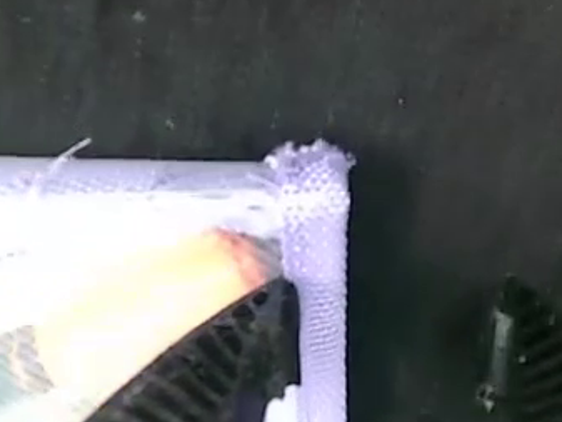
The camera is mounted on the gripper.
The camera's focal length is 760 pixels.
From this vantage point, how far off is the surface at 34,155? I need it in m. 0.148 meters
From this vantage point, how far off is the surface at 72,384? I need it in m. 0.163 meters
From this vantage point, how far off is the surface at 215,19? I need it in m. 0.130 meters
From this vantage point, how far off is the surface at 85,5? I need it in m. 0.134 meters
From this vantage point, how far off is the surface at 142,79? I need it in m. 0.138 meters
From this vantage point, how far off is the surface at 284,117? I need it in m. 0.135 meters
